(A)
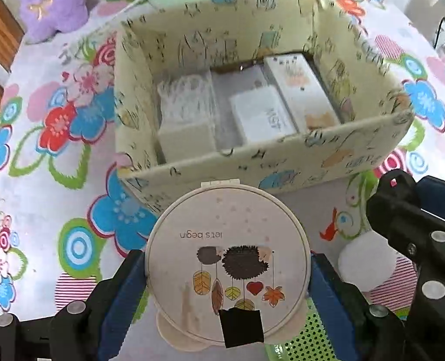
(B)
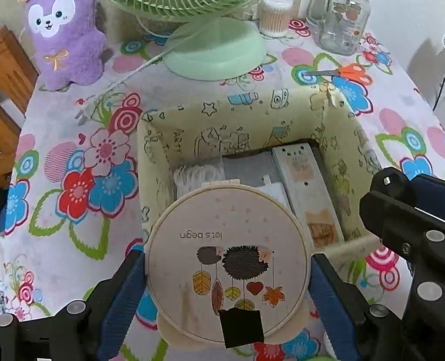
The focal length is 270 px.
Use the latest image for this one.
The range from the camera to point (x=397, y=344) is 50 mm.
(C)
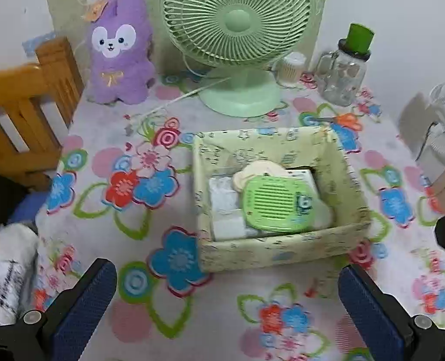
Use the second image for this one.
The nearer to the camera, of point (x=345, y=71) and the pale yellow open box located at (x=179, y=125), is the pale yellow open box located at (x=179, y=125).
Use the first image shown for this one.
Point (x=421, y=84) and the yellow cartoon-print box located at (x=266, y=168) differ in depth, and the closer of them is the yellow cartoon-print box located at (x=266, y=168).
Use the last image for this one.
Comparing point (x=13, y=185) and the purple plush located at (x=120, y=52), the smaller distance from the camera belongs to the purple plush located at (x=120, y=52).
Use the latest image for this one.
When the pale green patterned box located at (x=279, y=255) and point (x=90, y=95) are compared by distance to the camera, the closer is the pale green patterned box located at (x=279, y=255).
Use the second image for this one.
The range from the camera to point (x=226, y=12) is 283 mm.
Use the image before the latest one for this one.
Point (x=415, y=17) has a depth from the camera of 483 mm.
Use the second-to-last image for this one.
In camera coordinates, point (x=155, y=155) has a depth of 233 mm.
